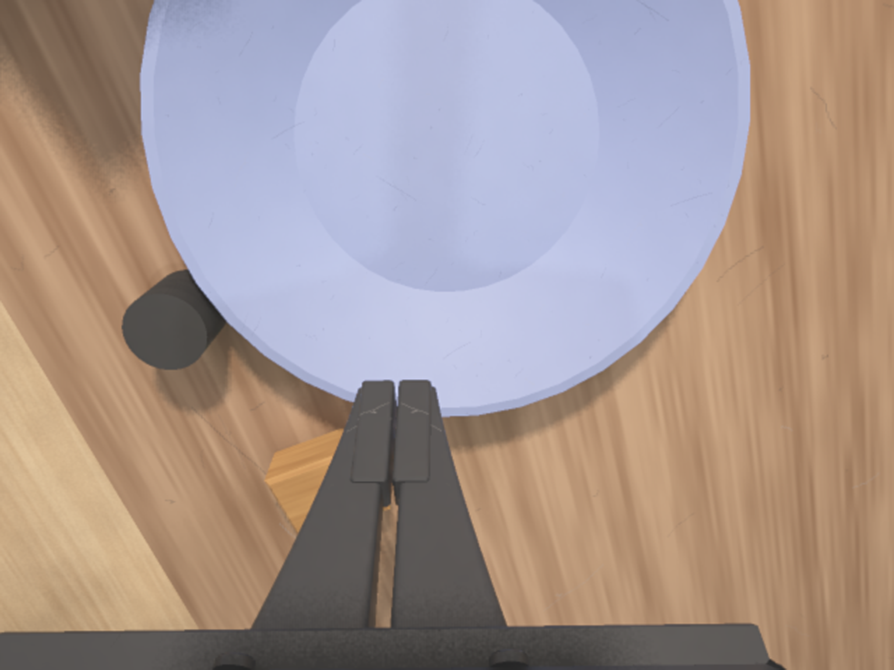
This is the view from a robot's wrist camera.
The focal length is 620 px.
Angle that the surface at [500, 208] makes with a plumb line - 90°
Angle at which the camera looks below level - 67°
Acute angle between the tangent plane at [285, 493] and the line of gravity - 89°
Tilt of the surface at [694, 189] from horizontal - 33°
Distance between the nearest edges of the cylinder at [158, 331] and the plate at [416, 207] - 0.2 inches
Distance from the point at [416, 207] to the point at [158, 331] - 3.2 inches
